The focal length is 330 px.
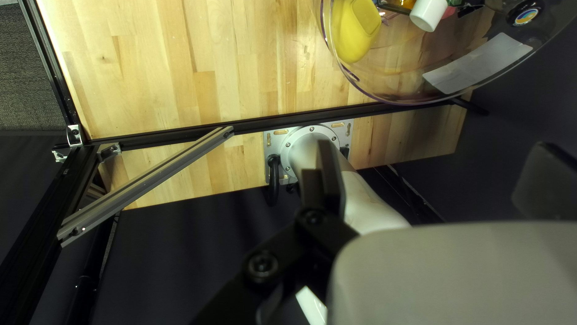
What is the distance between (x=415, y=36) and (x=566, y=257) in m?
0.612

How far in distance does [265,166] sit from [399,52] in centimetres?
33.7

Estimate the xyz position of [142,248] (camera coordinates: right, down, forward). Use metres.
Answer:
(-0.372, 0.218, 0.834)

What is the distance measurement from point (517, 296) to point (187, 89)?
1.797 ft

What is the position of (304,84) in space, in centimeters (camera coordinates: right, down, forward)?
(2.9, -14.2, 60.2)

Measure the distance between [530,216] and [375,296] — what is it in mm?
105

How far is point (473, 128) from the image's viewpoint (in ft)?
2.419

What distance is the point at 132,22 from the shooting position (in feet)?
1.558

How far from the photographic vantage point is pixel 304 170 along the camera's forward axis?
13.3cm

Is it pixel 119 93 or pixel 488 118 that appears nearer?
pixel 119 93

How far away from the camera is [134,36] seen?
0.485 meters

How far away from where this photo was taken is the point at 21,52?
1.240m

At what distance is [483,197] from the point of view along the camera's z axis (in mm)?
730

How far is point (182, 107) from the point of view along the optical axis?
55.9cm

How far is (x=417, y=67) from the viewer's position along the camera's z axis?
63.7 cm

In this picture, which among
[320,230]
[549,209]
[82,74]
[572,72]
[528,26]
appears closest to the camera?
[320,230]

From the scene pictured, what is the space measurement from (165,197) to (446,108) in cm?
61.7

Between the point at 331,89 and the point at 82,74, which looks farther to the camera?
the point at 331,89

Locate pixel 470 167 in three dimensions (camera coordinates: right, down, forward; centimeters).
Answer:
(41.7, 1.1, 75.5)

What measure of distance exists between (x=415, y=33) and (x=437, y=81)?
0.630 feet

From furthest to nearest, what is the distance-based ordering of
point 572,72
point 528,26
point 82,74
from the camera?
point 572,72 → point 82,74 → point 528,26

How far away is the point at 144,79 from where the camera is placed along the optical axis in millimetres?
519

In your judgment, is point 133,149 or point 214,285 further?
point 214,285
